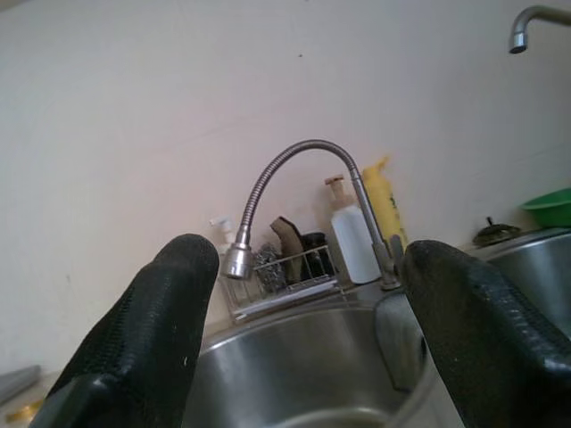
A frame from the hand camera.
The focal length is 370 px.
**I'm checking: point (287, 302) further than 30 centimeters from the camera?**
Yes.

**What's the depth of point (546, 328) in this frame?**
Its depth is about 6 centimeters.

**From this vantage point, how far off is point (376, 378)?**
Around 51 centimeters.

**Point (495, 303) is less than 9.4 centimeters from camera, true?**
Yes.

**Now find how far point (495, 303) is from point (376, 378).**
Around 51 centimeters.

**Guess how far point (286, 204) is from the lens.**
The camera is 68 centimeters from point (286, 204).

